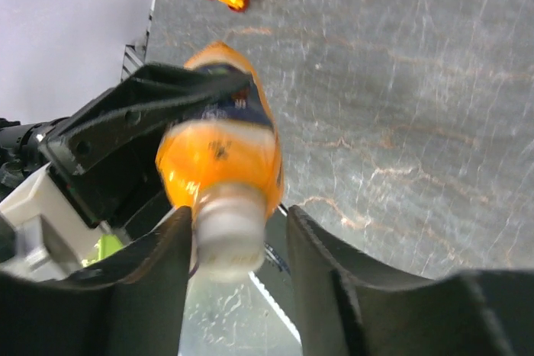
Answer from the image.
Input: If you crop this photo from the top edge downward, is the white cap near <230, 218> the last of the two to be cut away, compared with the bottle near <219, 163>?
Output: Yes
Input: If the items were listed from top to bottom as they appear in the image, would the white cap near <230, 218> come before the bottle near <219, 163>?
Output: No
